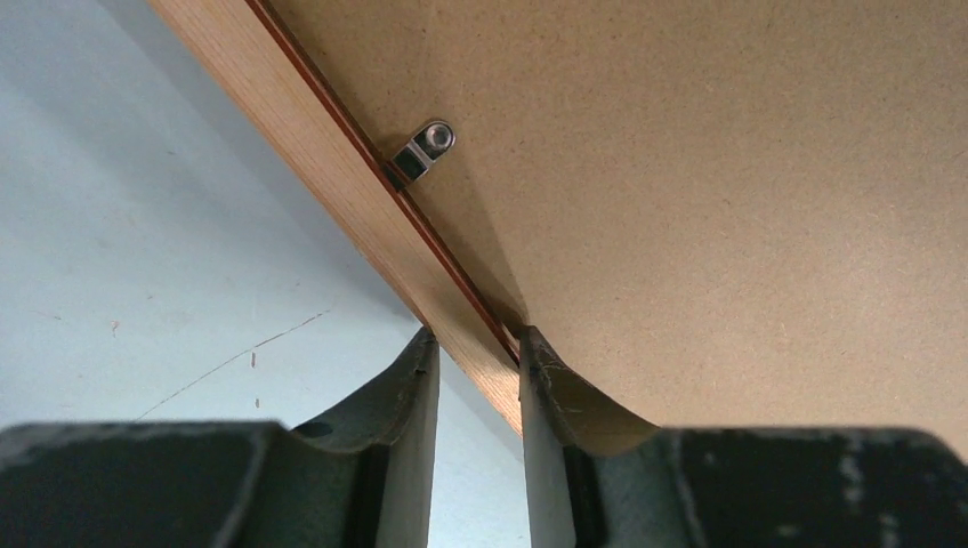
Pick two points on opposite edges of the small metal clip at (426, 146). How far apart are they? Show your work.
Real span ≈ 1.9 cm
Endpoints: (392, 182), (449, 124)
Span in pixels = √((449 − 392)² + (182 − 124)²) = 81 px
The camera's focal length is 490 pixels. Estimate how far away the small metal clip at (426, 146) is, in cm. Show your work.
Distance from the camera = focal length × real span ÷ span in pixels = 490 × 1.9 ÷ 81 = 11.5 cm
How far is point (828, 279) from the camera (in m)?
0.16
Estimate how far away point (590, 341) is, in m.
0.16
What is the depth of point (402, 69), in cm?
10.7
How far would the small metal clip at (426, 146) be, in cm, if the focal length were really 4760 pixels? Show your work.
Distance from the camera = focal length × real span ÷ span in pixels = 4760 × 1.9 ÷ 81 = 111.7 cm
